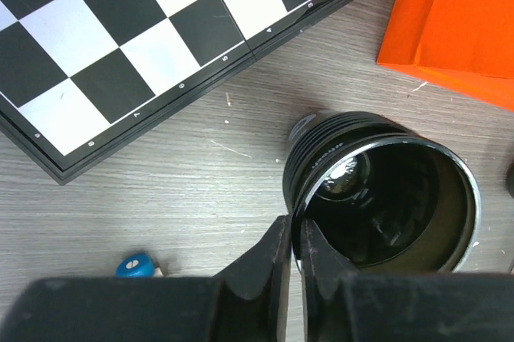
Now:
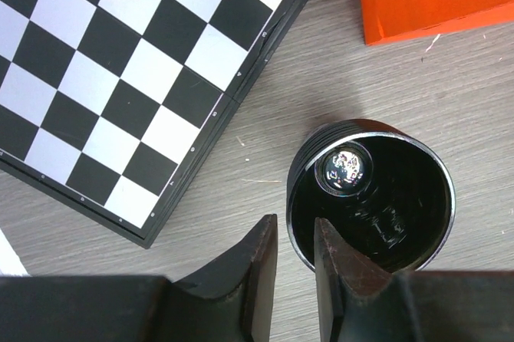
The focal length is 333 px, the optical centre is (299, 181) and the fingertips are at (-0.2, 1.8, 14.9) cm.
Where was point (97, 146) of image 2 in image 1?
[51, 25]
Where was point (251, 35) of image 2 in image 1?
out of view
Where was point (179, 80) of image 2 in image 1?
[203, 3]
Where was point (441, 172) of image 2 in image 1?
[470, 190]
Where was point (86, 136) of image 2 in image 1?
[38, 4]
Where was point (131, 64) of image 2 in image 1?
out of view
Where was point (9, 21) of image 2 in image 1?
out of view
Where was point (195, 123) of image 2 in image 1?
[198, 58]
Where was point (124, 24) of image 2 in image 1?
out of view
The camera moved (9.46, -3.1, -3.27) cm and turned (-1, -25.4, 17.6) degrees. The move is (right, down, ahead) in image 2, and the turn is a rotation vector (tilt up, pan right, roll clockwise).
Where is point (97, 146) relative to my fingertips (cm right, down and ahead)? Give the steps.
In image 1: (51, 25)
Lens distortion: small
Without the rotation = (51, 25) rotated by (1, 25.4, -17.6) degrees = (203, 97)
Parallax in x = 203 − 97 = 106 px
Pixels from centre = 203 − 299 = -96 px
Depth = (focal length × move right − pixels from centre × move ahead) / parallax = (333 × 9.46 − (-96) × (-3.27)) / 106 = (3150.18 − 313.92) / 106 = 2836.26 / 106 = 26.8 cm
Right of the camera ≈ -16.4 cm
Down from the camera ≈ -2.9 cm
Offset = (right, down, depth) − fingertips = (-16.4, -2.9, 26.8) − (-0.2, 1.8, 14.9) = (-16.2, -4.7, 11.9) cm
Between the fingers? no
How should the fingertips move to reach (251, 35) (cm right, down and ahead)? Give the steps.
In image 1: out of view, so can't triangulate
Depth ≈ 24.9 cm
Right of the camera = (x − centre x) × depth / focal length = (251 − 299) × 24.9 / 333 = -3.6 cm
Down from the camera = (y − centre y) × depth / focal length = (35 − 181) × 24.9 / 333 = -10.9 cm
Offset = (right, down, depth) − fingertips = (-3.6, -10.9, 24.9) − (-0.2, 1.8, 14.9) = (-3.4, -12.7, 10.0) cm
Between the fingers? no
